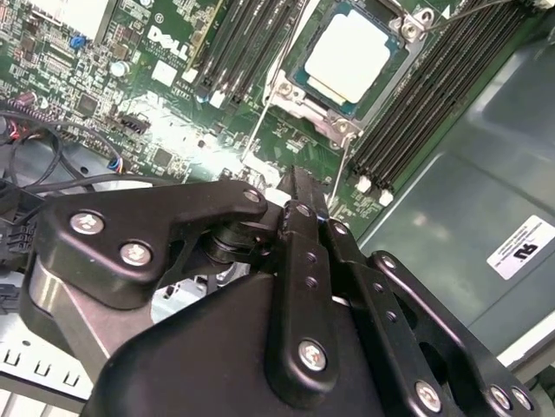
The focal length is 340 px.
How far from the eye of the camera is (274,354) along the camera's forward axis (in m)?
0.062

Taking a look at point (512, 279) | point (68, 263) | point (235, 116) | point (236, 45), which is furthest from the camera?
point (235, 116)

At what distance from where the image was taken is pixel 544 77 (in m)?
0.197

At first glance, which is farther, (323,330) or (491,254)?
(491,254)

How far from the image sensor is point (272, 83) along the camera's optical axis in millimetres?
223

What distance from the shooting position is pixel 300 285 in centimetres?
7.9

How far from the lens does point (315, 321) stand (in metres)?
0.071

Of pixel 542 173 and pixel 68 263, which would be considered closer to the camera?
pixel 68 263

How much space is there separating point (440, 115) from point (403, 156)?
0.037 metres

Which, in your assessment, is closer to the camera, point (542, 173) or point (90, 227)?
point (90, 227)

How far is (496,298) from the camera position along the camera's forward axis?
0.506 ft

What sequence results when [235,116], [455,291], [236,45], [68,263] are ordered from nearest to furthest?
[68,263] → [455,291] → [236,45] → [235,116]

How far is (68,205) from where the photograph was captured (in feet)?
0.232

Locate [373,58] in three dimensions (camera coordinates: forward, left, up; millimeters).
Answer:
(215, -61, 93)

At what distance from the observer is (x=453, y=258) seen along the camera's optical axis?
188 millimetres

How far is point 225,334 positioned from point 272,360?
0.010 meters

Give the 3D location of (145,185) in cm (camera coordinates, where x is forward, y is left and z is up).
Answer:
(26.7, 10.2, 1.7)

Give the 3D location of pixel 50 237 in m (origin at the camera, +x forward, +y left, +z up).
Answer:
(0.064, 0.043, -0.006)

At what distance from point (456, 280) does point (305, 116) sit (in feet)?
0.435

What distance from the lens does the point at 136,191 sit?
0.087 metres

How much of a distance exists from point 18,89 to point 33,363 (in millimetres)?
180

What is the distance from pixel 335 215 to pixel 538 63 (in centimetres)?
16.1

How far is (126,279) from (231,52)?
0.188 metres
